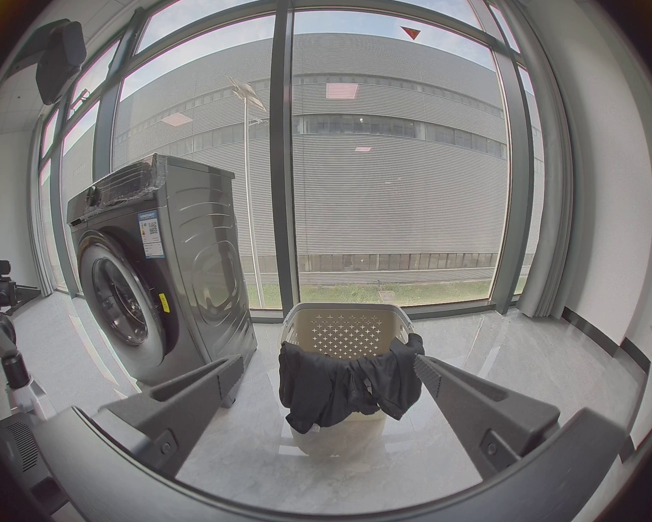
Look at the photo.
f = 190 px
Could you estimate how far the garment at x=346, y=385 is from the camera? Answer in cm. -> 38.7 cm.
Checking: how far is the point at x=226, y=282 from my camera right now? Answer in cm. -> 61.2 cm.
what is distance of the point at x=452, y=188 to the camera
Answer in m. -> 0.914 m.
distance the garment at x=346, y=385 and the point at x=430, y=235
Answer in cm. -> 94.6 cm.
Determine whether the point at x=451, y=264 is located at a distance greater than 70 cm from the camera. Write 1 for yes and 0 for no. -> 1
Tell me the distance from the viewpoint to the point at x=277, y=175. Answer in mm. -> 760 mm.
